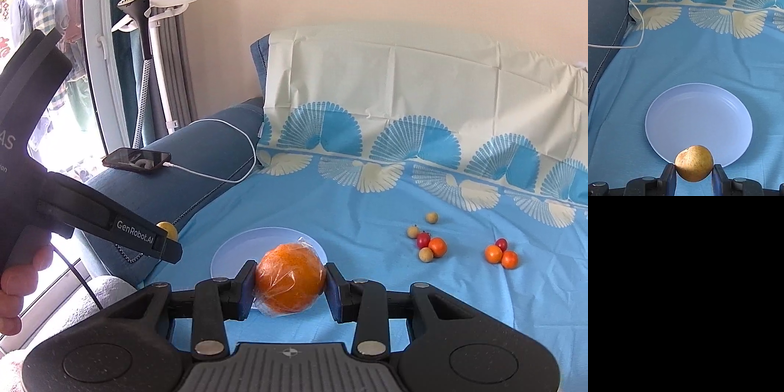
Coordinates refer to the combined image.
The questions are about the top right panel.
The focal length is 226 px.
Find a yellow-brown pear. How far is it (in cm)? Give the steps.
Pixel: (694, 163)
Endpoints: (686, 148), (703, 179)
Size in the image = sqrt((703 - 686)^2 + (179 - 148)^2) = 35 px
Real size ≈ 2.1 cm
Distance = focal length * real size / size in the image = 226 * 2.1 / 35 = 13.6 cm
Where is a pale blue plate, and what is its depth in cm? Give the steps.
Pixel: (698, 115)
Endpoints: (644, 120), (752, 127)
Size in the image = sqrt((752 - 644)^2 + (127 - 120)^2) = 108 px
Real size ≈ 19.8 cm
Distance = focal length * real size / size in the image = 226 * 19.8 / 108 = 41.4 cm
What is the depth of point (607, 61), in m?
0.506
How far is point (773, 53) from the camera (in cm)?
58.1
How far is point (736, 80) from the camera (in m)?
0.511
